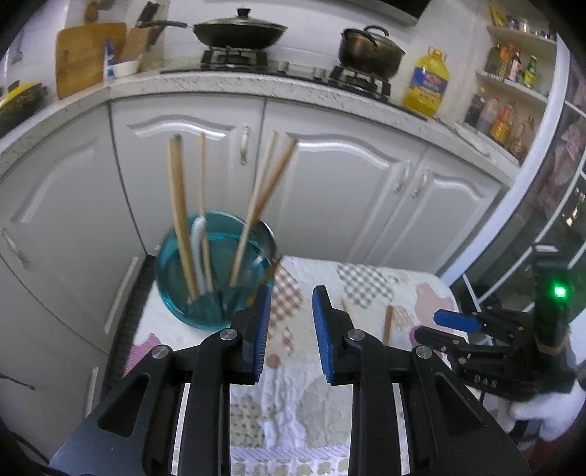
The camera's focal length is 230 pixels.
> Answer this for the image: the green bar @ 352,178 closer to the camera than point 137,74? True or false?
I can't spot any green bar.
> Point to a yellow oil bottle, then give the depth in cm.
430,80, 65 cm
> Is a quilted cloth visible? True or false?
True
> Nearer to camera: point 282,307, or the teal utensil holder?
The teal utensil holder
